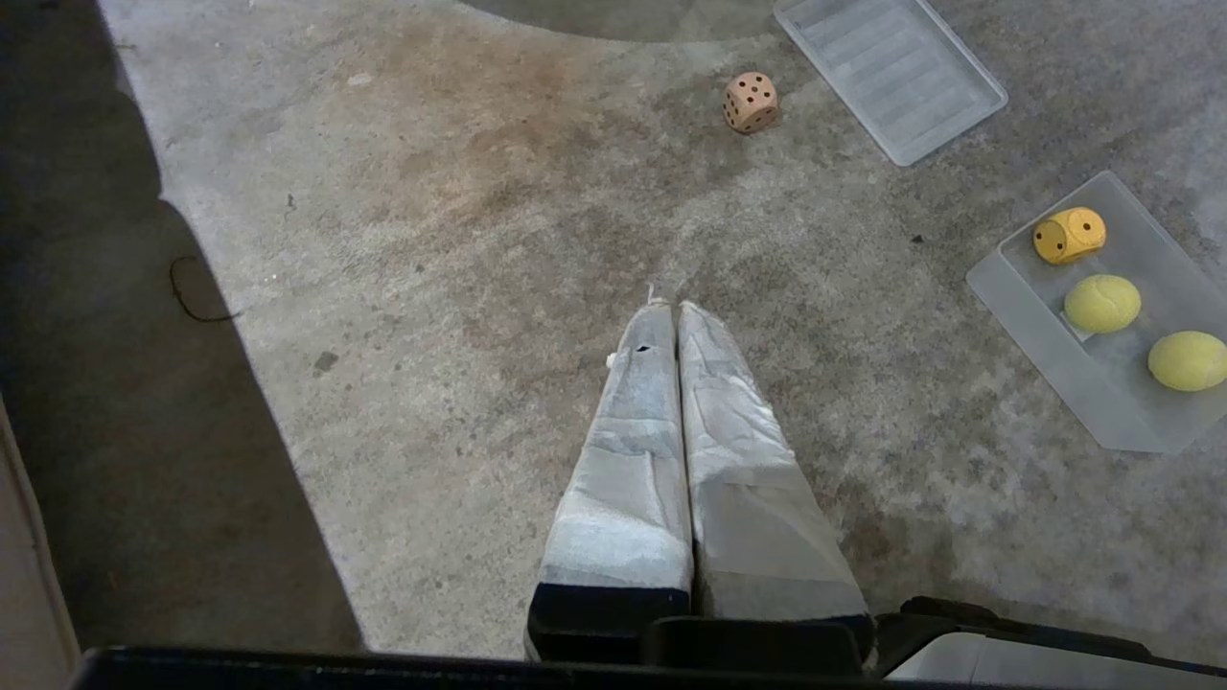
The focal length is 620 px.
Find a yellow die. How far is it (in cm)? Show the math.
Position in the image: (1071, 233)
Opposite edges: (1060, 212), (1079, 258)
Size in the image = sqrt((1079 - 1060)**2 + (258 - 212)**2) = 50 px
Real size ~ 5.6 cm
Depth = focal length * real size / size in the image = 620 * 5.6 / 50 = 69.4 cm
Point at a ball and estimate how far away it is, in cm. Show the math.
Position in the image: (1186, 360)
Opposite edges: (1187, 331), (1187, 391)
Size in the image = 391 - 331 = 60 px
Real size ~ 6.6 cm
Depth = focal length * real size / size in the image = 620 * 6.6 / 60 = 68.2 cm
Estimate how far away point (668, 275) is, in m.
0.70
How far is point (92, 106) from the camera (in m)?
0.71
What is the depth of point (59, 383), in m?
0.63
